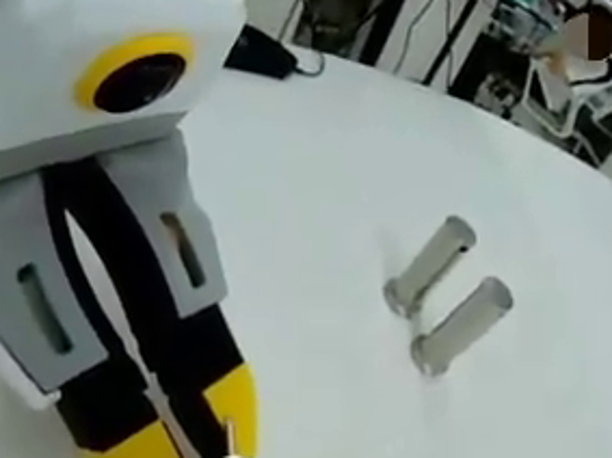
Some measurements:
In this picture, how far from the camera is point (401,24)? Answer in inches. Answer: Looks like 73.2 in.
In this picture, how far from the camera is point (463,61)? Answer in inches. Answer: Looks like 78.0 in.
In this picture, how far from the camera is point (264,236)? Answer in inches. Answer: Looks like 10.4 in.
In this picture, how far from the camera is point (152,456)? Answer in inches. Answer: Looks like 4.3 in.
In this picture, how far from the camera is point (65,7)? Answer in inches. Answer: Looks like 2.7 in.
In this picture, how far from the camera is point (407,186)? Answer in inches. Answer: Looks like 14.3 in.
